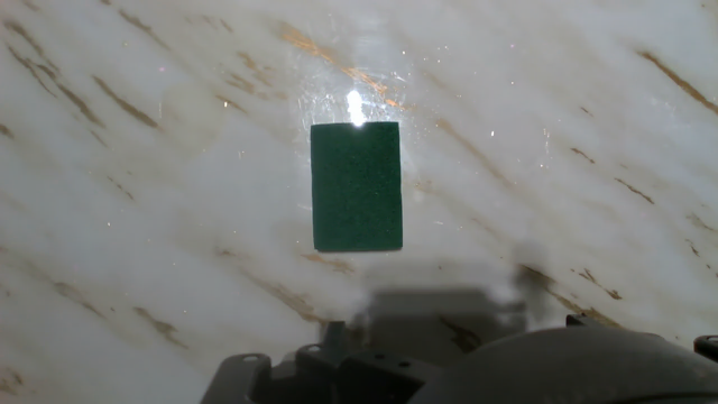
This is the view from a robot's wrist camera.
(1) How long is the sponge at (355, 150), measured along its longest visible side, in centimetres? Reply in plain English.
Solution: Lengthwise, the sponge at (355, 150) comes in at around 9.8cm.
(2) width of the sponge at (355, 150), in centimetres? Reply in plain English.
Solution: Edge to edge, the sponge at (355, 150) spans 6.9cm.
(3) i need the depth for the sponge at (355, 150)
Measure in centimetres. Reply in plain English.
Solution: Measured from the camera, the sponge at (355, 150) is 39.6cm away.
